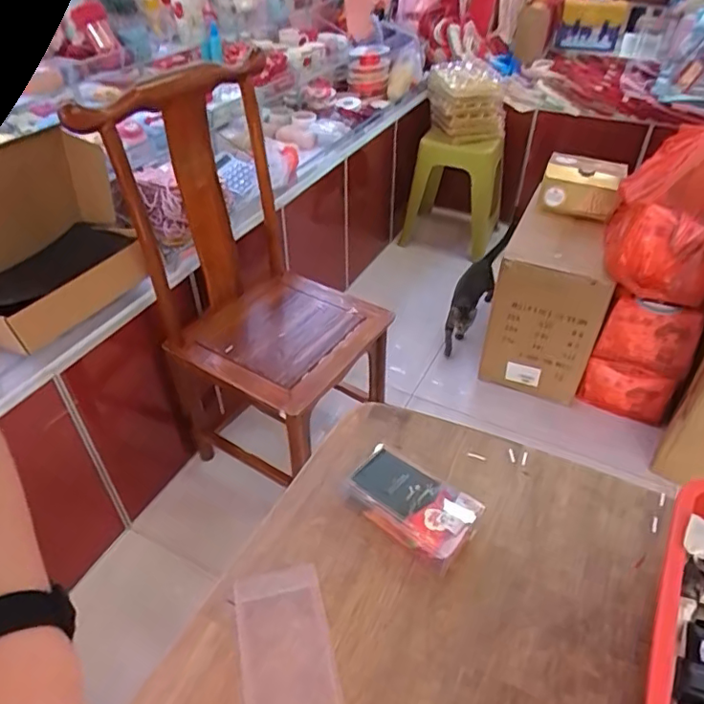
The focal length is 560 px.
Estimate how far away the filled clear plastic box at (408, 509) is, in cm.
64.0
